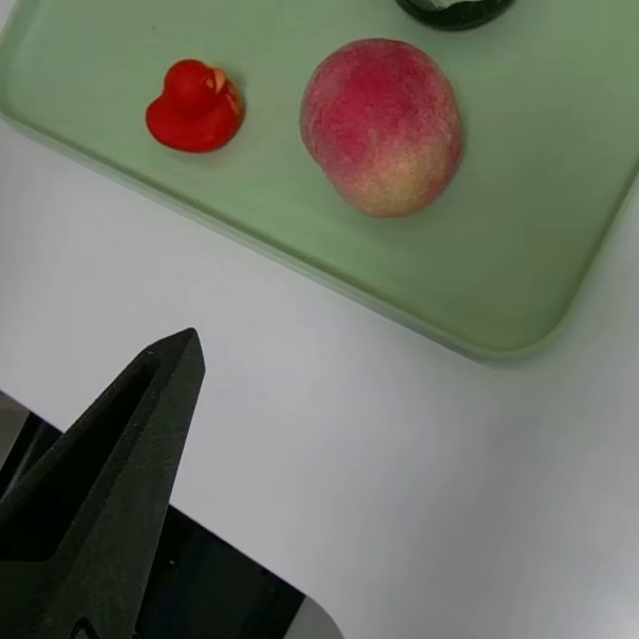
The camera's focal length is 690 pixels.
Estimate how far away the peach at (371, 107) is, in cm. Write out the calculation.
True size ≈ 7.5 cm
Endpoints: (331, 54), (438, 196)
Apparent size = √((438 − 331)² + (196 − 54)²) = 178 px
Distance from the camera = focal length × true size / apparent size = 690 × 7.5 / 178 = 29.1 cm
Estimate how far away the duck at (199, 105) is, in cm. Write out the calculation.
True size ≈ 4.7 cm
Endpoints: (176, 149), (220, 69)
Apparent size = √((220 − 176)² + (149 − 69)²) = 91 px
Distance from the camera = focal length × true size / apparent size = 690 × 4.7 / 91 = 35.6 cm
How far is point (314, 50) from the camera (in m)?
0.367
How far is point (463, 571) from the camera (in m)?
0.318
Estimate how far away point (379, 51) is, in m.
0.285
